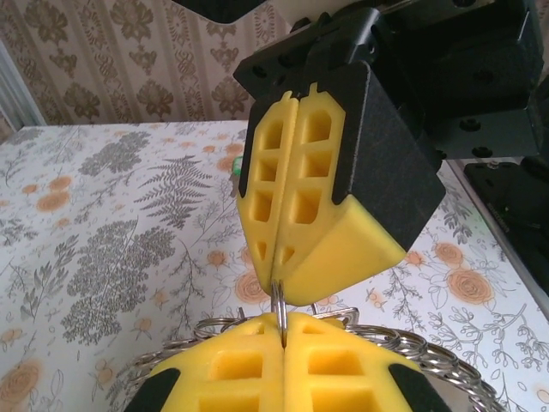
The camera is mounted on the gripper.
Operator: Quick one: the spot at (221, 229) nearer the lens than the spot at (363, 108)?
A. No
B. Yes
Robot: A
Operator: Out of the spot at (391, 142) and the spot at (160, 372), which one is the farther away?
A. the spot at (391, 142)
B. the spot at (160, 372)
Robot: A
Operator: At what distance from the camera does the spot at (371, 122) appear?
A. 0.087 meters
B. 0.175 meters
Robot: A
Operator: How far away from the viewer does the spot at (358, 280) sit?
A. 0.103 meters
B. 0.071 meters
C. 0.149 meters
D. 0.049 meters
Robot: A
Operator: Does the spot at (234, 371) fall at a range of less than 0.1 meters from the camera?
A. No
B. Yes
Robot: B
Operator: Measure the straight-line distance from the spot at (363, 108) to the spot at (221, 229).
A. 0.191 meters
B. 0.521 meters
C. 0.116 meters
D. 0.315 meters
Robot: D
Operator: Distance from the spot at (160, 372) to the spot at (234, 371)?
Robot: 0.017 meters
